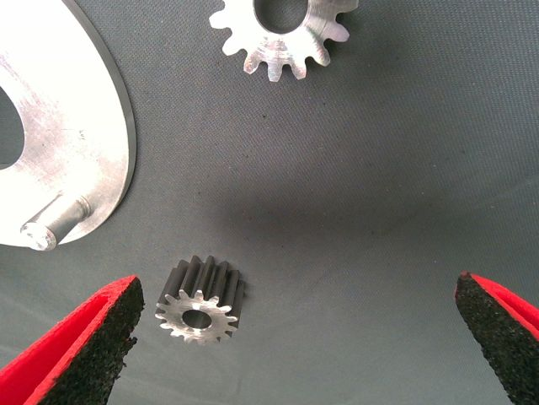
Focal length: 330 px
[request] Wider than 1.7 centimetres? I mean the small gear. Reply YES or NO.
[reply] YES
